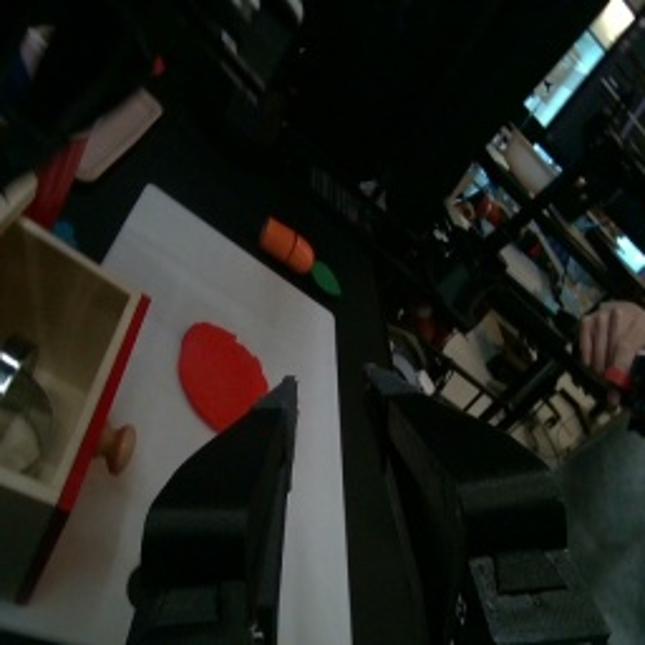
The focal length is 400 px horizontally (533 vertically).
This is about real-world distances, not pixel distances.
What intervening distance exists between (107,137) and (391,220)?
609 millimetres

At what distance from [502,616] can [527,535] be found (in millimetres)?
13

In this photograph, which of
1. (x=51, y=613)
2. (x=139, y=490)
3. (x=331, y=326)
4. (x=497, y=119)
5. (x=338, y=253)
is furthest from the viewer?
(x=497, y=119)

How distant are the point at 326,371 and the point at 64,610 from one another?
0.299 meters

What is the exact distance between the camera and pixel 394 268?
0.749 metres

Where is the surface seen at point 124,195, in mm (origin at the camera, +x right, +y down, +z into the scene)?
(-211, -103, 418)

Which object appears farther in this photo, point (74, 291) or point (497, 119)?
point (497, 119)

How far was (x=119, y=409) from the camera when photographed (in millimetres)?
287

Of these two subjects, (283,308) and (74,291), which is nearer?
(74,291)

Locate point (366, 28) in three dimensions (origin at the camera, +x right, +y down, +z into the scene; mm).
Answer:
(82, -408, 722)

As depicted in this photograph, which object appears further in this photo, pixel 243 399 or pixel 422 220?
pixel 422 220

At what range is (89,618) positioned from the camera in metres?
0.215

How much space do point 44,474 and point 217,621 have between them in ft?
0.704

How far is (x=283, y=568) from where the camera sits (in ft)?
0.982

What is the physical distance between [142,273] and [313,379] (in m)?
0.193

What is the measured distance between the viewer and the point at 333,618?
0.994ft

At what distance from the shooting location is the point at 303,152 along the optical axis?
0.802 meters

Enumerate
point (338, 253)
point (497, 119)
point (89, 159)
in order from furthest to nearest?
point (497, 119) > point (338, 253) > point (89, 159)

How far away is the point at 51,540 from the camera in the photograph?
168 mm

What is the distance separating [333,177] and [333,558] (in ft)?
2.086

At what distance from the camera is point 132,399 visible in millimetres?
298

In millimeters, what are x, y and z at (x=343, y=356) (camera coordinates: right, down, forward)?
(28, 31, 502)

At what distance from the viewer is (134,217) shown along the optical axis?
1.335 ft
